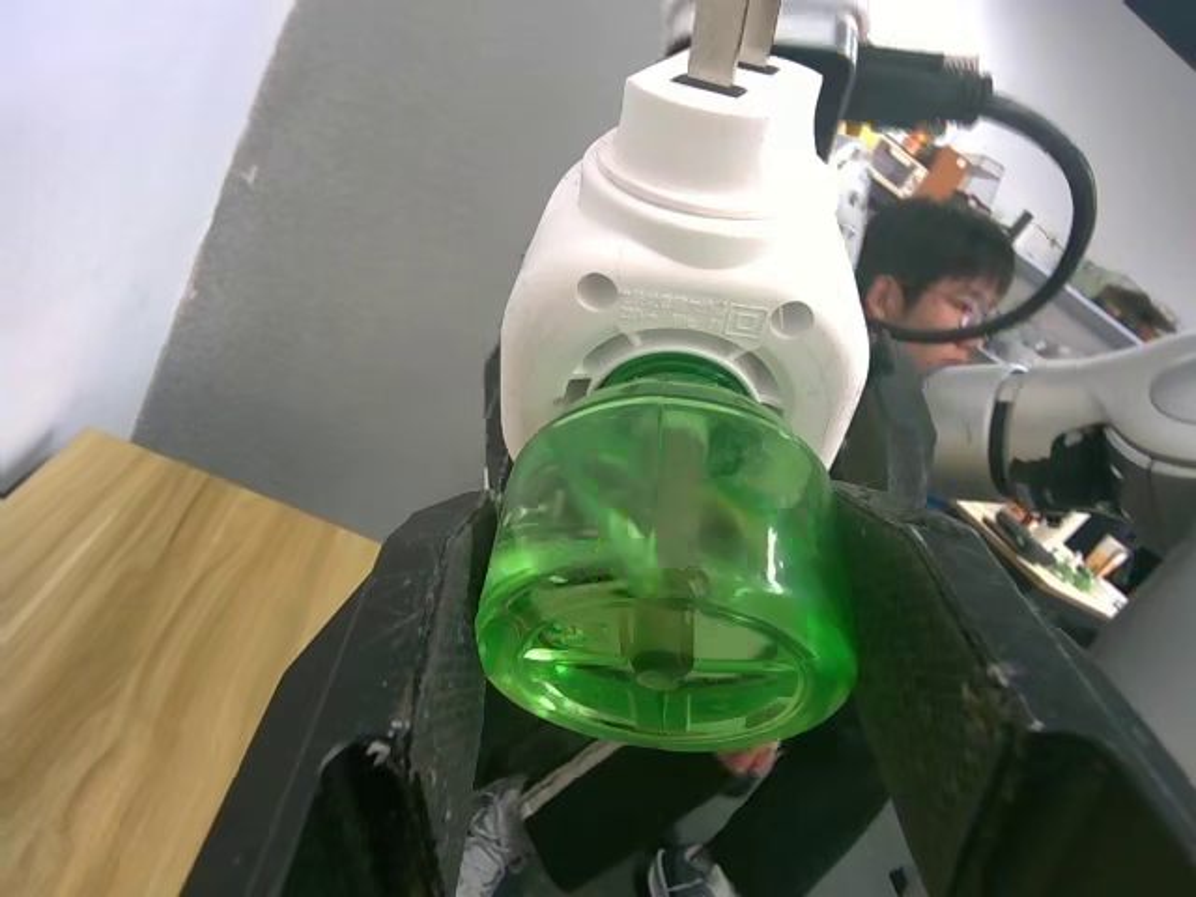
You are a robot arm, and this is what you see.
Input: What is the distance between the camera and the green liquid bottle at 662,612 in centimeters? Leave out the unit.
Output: 7.7
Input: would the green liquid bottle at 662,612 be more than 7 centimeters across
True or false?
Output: False.
